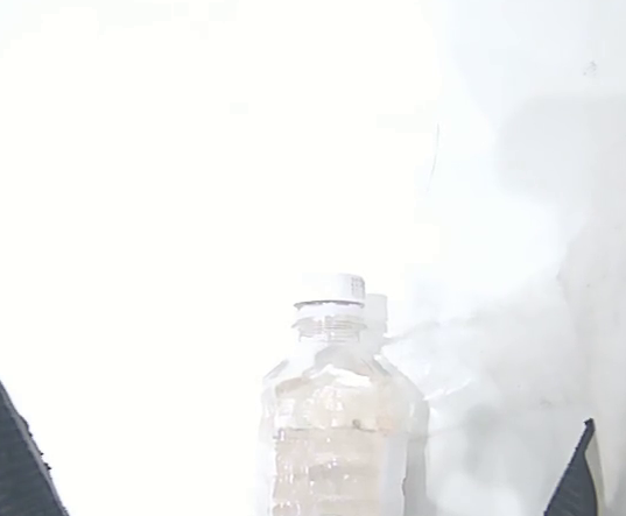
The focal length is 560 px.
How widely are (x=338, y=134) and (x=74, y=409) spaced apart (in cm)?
19.7

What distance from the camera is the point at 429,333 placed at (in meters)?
0.25

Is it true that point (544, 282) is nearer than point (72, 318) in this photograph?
Yes

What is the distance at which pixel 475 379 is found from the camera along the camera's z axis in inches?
9.52

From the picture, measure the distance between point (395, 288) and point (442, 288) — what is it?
0.02m

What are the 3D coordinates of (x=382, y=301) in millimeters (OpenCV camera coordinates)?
(32, 20, 260)

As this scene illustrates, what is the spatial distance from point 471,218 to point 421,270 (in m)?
0.03

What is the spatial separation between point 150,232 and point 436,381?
0.16 m

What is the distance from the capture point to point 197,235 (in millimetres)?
291

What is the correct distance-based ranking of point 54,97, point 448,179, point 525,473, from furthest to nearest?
point 54,97, point 448,179, point 525,473

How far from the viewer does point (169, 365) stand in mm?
280

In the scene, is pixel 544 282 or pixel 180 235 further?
pixel 180 235

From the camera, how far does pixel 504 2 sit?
0.28m

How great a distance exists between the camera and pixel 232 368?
0.27 meters

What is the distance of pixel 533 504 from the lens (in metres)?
0.22

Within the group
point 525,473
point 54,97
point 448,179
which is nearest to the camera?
point 525,473

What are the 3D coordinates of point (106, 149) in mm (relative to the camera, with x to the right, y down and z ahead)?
(-110, -57, 315)

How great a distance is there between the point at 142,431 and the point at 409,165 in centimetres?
18.5

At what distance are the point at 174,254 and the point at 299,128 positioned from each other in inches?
3.41

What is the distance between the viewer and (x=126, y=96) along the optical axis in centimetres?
31.8

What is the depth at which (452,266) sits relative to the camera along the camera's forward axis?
0.26 metres

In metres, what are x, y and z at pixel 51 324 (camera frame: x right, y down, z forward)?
(-0.144, 0.035, 0.303)

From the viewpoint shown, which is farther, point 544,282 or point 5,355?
point 5,355
